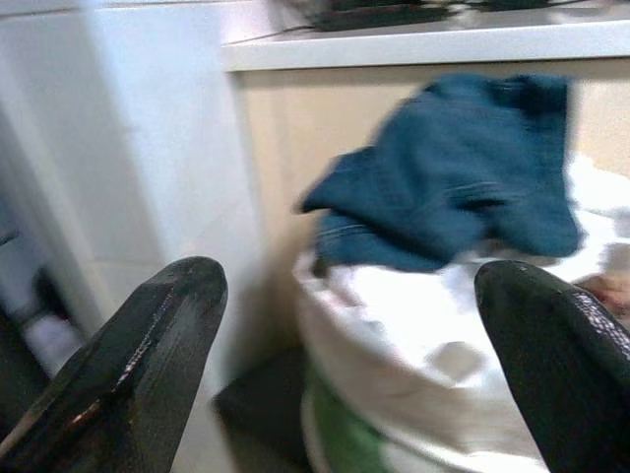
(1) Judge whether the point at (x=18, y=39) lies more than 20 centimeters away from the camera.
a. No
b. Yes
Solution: b. Yes
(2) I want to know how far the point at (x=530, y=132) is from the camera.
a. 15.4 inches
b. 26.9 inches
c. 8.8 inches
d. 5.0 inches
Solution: a. 15.4 inches
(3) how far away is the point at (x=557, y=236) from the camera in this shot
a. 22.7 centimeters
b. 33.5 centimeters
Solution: b. 33.5 centimeters
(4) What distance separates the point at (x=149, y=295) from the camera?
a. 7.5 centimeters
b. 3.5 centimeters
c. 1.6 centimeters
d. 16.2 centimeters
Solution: a. 7.5 centimeters
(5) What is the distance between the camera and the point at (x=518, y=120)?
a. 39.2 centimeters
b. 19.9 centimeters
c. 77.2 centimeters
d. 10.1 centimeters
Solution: a. 39.2 centimeters
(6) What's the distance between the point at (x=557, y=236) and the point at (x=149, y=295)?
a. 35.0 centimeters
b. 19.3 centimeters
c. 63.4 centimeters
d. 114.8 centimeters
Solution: a. 35.0 centimeters
